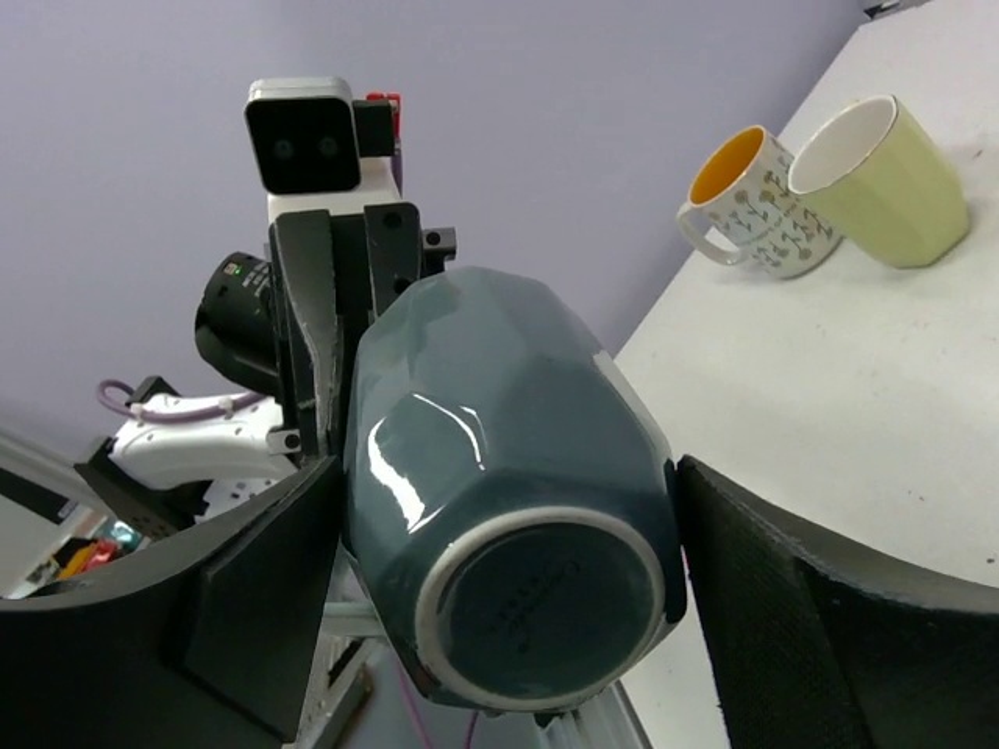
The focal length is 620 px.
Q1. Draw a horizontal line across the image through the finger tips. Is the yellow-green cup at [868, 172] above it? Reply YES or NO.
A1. YES

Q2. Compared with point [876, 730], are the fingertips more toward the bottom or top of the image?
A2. top

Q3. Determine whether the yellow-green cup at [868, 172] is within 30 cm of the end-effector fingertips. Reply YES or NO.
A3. NO

